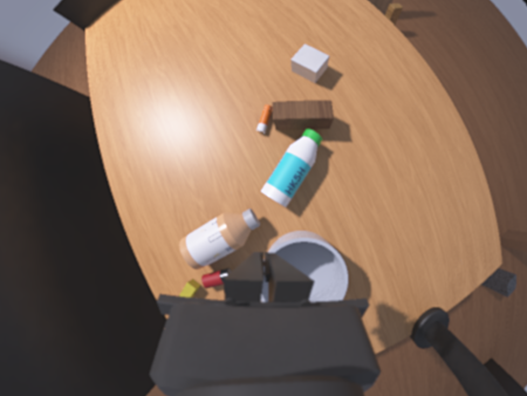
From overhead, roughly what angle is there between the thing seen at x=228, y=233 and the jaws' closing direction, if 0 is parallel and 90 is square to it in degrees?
32

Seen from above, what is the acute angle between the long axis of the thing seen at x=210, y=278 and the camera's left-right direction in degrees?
19

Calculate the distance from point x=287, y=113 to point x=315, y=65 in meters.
0.112

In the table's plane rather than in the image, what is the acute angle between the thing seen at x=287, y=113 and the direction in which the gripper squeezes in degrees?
3

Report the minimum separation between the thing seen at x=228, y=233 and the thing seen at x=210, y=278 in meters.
0.016

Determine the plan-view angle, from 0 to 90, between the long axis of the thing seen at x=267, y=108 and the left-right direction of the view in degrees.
72

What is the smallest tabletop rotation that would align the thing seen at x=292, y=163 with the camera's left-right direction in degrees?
57

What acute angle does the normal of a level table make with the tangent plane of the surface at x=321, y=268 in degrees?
90

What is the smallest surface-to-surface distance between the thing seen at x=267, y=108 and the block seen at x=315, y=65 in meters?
0.087

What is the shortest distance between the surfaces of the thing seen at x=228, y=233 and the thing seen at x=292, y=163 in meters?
0.031

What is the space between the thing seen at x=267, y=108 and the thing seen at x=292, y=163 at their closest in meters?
0.052

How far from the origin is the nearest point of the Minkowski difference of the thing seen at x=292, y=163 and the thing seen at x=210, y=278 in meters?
0.137

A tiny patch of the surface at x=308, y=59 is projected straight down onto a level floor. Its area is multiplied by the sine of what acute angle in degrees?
89

